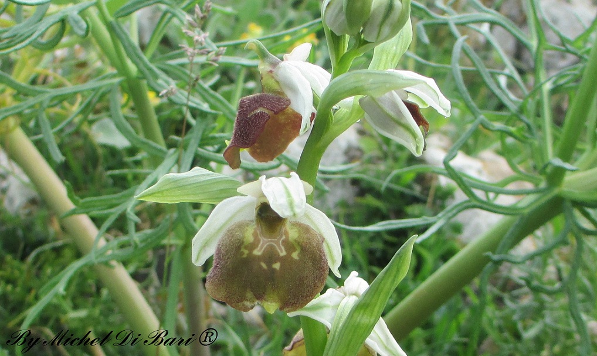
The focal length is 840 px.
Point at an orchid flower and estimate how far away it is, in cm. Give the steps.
Pixel: (267, 246)
Edges: (196, 264), (333, 226)
Size in pixels = √((333 − 196)² + (264 − 226)²) = 142 px
Physical size ≈ 2.5 cm
Distance from the camera = focal length × physical size ÷ size in pixels = 840 × 2.5 ÷ 142 = 14.8 cm
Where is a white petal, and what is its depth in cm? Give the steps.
Pixel: (221, 225)
Edges: (192, 260), (247, 196)
Size in pixels = √((247 − 192)² + (260 − 196)²) = 84 px
Physical size ≈ 1.5 cm
Distance from the camera = focal length × physical size ÷ size in pixels = 840 × 1.5 ÷ 84 = 15.0 cm
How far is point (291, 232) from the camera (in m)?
0.15
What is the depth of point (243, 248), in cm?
14.9
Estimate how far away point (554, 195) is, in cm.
22.9
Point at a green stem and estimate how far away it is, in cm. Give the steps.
Pixel: (464, 267)
Edges: (389, 328), (556, 195)
Size in pixels = √((556 − 389)² + (328 − 195)²) = 213 px
Physical size ≈ 5.8 cm
Distance from the camera = focal length × physical size ÷ size in pixels = 840 × 5.8 ÷ 213 = 22.9 cm
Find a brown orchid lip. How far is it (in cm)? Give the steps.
Pixel: (252, 122)
Edges: (226, 161), (271, 94)
Size in pixels = √((271 − 226)² + (161 − 94)²) = 81 px
Physical size ≈ 1.4 cm
Distance from the camera = focal length × physical size ÷ size in pixels = 840 × 1.4 ÷ 81 = 14.5 cm
